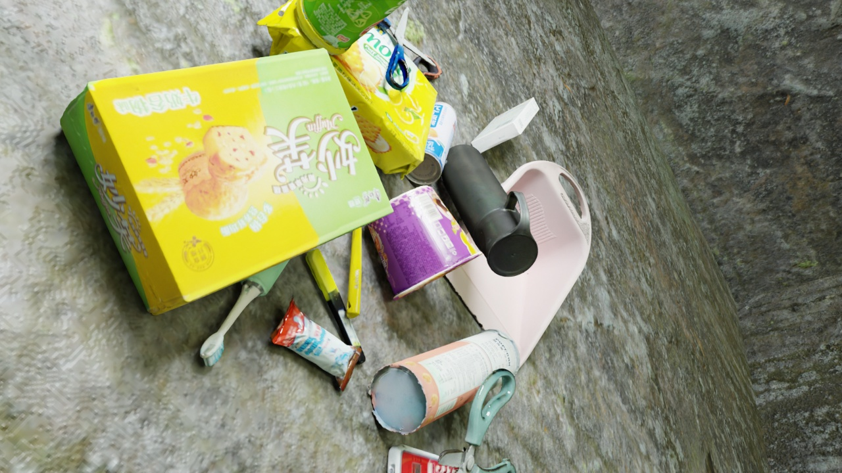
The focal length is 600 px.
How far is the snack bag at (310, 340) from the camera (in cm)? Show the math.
Edge pixels: (281, 320), (352, 371)
Real span across the line of sight ≈ 7.9 cm
Apparent span = √((352 - 281)² + (371 - 320)²) = 87 px
Distance from the camera = focal length × real span / apparent span = 600 × 7.9 / 87 = 54.5 cm
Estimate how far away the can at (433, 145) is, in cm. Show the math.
Edge pixels: (449, 104), (417, 186)
Real span across the line of sight ≈ 12.0 cm
Apparent span = √((449 - 417)² + (186 - 104)²) = 88 px
Distance from the camera = focal length × real span / apparent span = 600 × 12.0 / 88 = 81.8 cm
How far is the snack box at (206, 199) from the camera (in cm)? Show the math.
Edge pixels: (99, 210), (349, 105)
Real span across the line of sight ≈ 21.5 cm
Apparent span = √((349 - 99)² + (210 - 105)²) = 271 px
Distance from the camera = focal length × real span / apparent span = 600 × 21.5 / 271 = 47.6 cm
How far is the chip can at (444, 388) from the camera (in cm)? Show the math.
Edge pixels: (373, 414), (518, 351)
Real span across the line of sight ≈ 17.4 cm
Apparent span = √((518 - 373)² + (414 - 351)²) = 158 px
Distance from the camera = focal length × real span / apparent span = 600 × 17.4 / 158 = 66.1 cm
